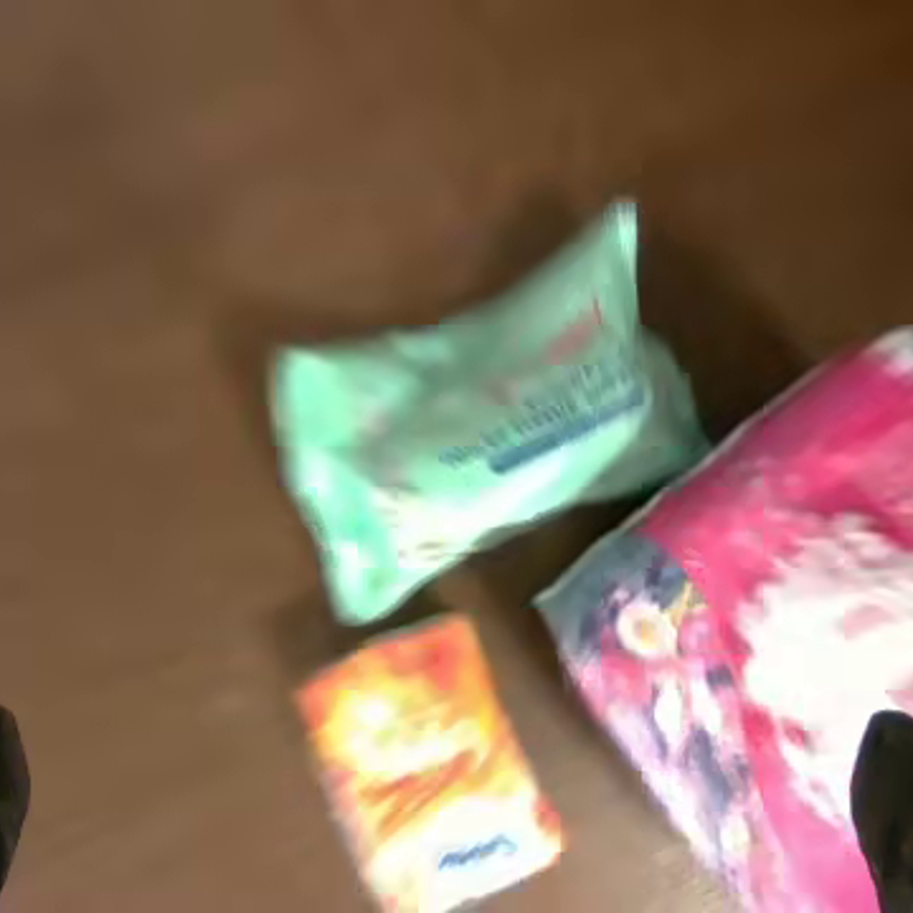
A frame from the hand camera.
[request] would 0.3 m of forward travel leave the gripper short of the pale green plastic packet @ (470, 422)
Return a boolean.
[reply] false
